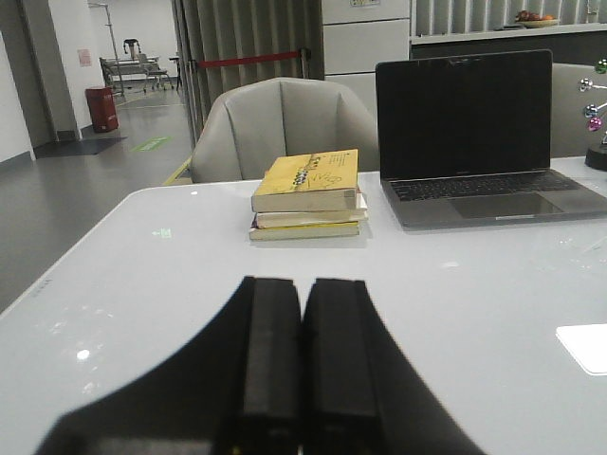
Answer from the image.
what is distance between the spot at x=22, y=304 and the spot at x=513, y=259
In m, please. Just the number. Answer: 0.570
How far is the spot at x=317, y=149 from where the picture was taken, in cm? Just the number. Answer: 120.4
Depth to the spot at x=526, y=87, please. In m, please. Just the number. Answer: 0.800
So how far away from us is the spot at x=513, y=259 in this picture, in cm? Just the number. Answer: 55.0
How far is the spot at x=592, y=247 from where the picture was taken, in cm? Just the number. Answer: 56.0
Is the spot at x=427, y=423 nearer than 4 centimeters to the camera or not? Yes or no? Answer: No
